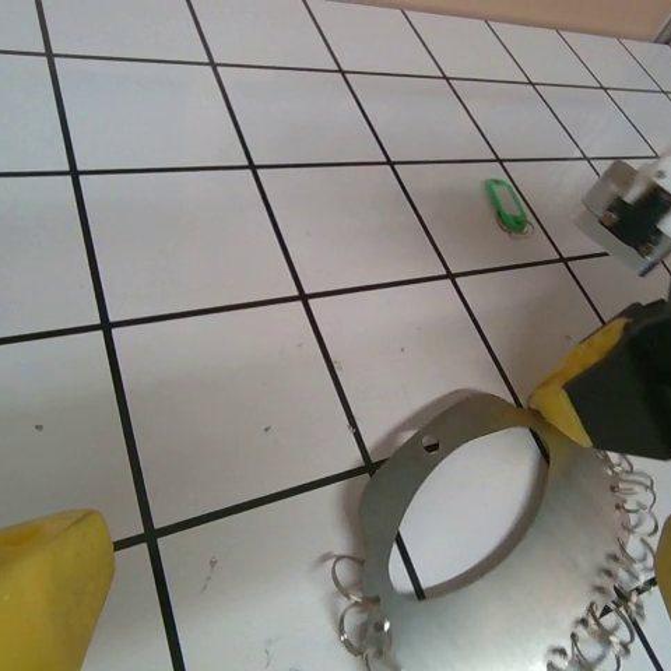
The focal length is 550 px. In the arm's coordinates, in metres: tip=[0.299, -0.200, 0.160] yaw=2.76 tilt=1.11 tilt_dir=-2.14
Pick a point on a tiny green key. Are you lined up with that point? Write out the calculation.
Tiny green key: pixel (505, 206)
Where the gripper would land, going straight down: (248, 641)
Offset right in the image ~ 0.146 m
Offset up in the image ~ 0.284 m
Image right, in the arm's axes = (cos(yaw), sin(yaw)) = (cos(2.76), sin(2.76)) = (-0.928, 0.372)
Image up, in the arm's axes = (-sin(yaw), cos(yaw)) = (-0.372, -0.928)
Move = offset right * image right + offset up * image up = 0.146 * (-0.928, 0.372) + 0.284 * (-0.372, -0.928) = (-0.241, -0.209) m
Goal = tip + move = (0.299, -0.200) + (-0.241, -0.209) = (0.058, -0.409) m
Length of the move = sqrt((-0.241)**2 + (-0.209)**2) = 0.319 m
Lined up (within 0.02 m)? 0.319 >= 0.02, so no
